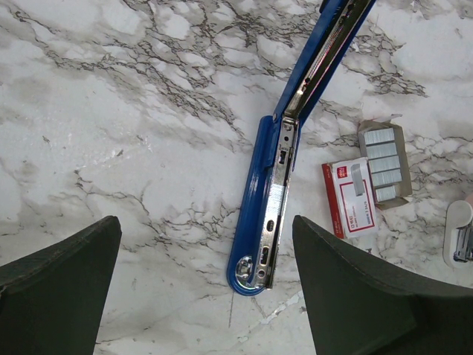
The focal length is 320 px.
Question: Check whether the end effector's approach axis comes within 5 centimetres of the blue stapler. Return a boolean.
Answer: False

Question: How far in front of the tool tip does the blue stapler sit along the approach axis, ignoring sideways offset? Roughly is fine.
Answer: About 4 centimetres

